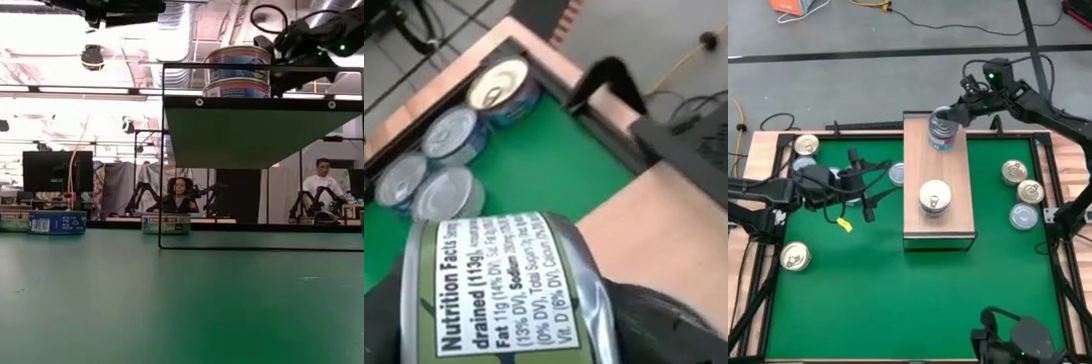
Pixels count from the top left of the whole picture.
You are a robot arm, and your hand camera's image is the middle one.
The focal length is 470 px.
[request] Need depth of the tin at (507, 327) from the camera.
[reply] Around 78 millimetres.
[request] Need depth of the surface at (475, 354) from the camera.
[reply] Around 75 millimetres.
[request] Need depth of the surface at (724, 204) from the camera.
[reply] Around 202 millimetres.
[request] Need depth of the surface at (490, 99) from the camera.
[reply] Around 566 millimetres.
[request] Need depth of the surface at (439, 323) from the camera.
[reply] Around 78 millimetres.
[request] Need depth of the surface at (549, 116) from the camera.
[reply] Around 558 millimetres.
